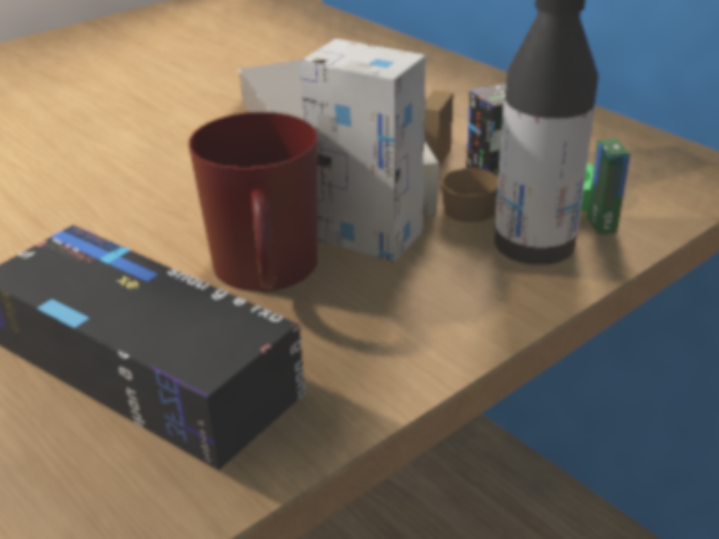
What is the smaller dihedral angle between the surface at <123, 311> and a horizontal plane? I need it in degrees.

0 deg

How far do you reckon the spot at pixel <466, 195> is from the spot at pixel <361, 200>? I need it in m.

0.087 meters

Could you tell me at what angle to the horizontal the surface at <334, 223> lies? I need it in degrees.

90 deg

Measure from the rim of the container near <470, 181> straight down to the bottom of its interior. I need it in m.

0.018 meters

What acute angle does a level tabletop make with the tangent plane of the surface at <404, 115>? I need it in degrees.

90 deg

